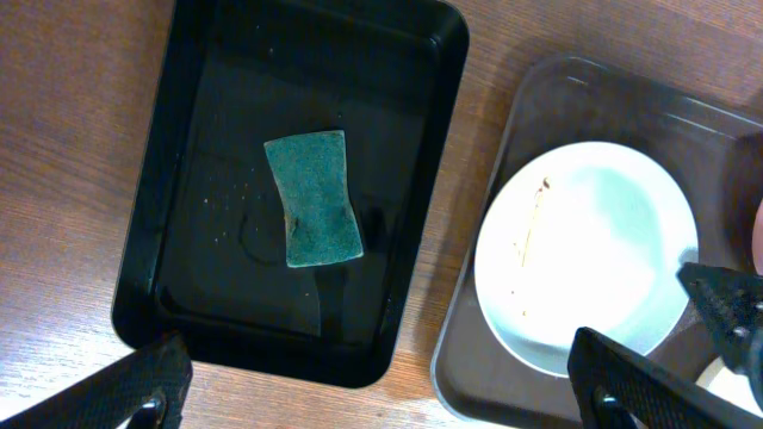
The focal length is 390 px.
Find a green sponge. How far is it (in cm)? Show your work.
Position in the image: (305, 156)
Endpoints: (303, 135), (324, 263)
Size in the image = √((324 − 303)² + (263 − 135)²) = 130 px
Physical size ≈ 8.9 cm
Depth = focal length × physical size ÷ size in the image = 390 × 8.9 ÷ 130 = 26.7 cm
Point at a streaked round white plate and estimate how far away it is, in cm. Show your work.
Position in the image: (587, 242)
Endpoints: (476, 286), (693, 224)
Size in the image = √((693 − 476)² + (286 − 224)²) = 226 px
Physical size ≈ 18.7 cm
Depth = focal length × physical size ÷ size in the image = 390 × 18.7 ÷ 226 = 32.3 cm
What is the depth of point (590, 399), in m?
0.087
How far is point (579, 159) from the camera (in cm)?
30.6
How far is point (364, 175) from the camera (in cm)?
29.9
